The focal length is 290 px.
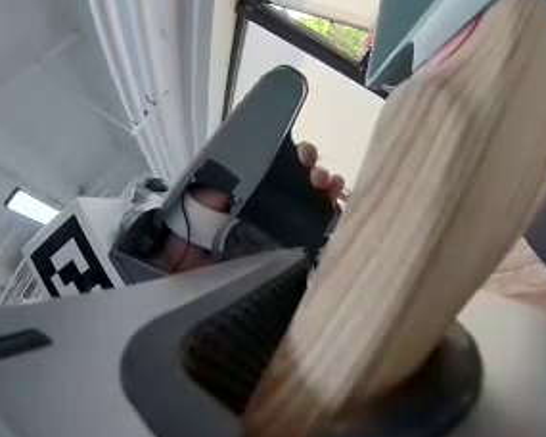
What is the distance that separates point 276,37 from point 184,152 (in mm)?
1945

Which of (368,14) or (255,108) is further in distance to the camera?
(368,14)

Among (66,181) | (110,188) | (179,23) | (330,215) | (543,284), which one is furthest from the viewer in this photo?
(110,188)

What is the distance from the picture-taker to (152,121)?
6.578 feet

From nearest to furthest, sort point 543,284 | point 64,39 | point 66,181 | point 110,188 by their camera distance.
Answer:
point 543,284, point 64,39, point 66,181, point 110,188

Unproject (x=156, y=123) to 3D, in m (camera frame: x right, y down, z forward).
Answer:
(-0.901, -0.664, 2.074)

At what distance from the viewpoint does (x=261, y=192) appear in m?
0.186

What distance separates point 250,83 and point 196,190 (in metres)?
2.358

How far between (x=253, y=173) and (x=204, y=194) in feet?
0.087

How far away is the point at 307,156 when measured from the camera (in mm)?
175

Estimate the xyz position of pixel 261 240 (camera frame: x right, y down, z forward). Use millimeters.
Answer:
(-8, 14, 197)

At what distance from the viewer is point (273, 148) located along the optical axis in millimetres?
144

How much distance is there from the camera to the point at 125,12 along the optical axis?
1074 mm

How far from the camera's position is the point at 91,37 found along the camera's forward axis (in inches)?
75.55

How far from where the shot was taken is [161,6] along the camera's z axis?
1221 mm

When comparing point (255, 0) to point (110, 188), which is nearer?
point (255, 0)

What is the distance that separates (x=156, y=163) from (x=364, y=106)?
1909 mm

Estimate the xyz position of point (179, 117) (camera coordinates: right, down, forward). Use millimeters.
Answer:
(-866, -855, 2477)

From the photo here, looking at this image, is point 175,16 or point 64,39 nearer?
point 175,16

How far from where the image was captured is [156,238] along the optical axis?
0.512 feet

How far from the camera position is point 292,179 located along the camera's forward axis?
18.3 cm

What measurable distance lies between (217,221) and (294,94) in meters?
0.076

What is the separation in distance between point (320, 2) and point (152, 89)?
1220 millimetres
